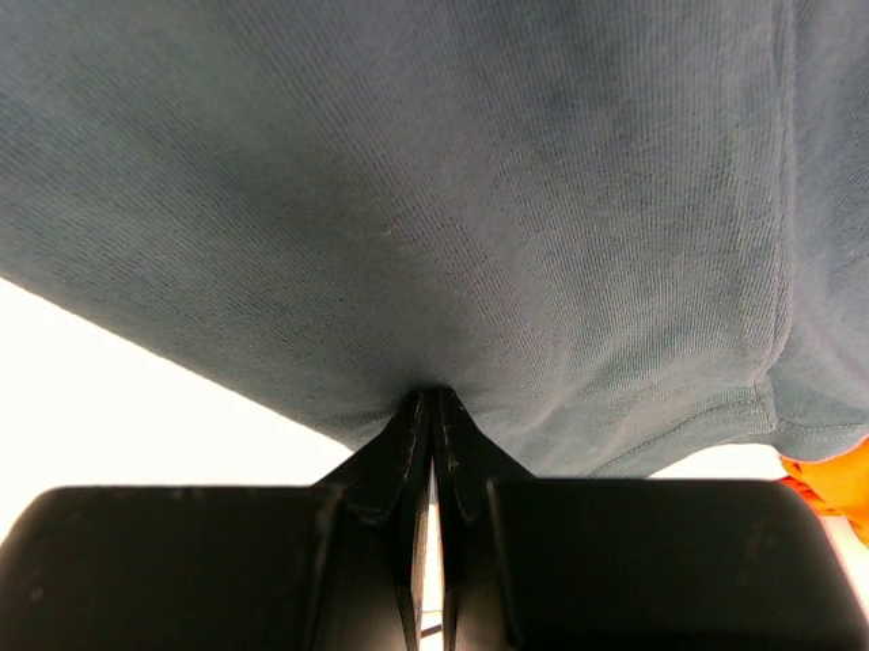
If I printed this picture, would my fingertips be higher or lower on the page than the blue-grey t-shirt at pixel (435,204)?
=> lower
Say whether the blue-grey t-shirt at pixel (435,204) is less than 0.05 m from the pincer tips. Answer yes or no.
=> no
